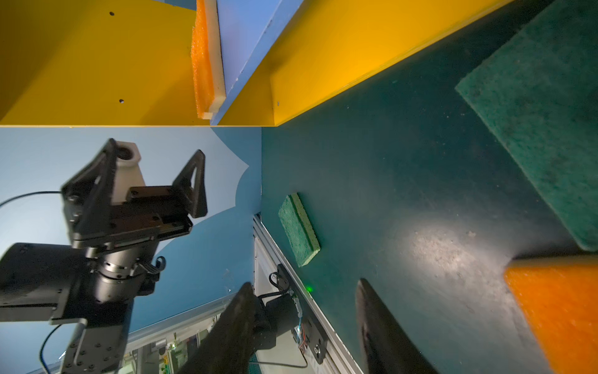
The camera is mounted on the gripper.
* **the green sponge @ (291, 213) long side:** 12 cm
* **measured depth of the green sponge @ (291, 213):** 41 cm
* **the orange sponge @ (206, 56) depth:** 25 cm
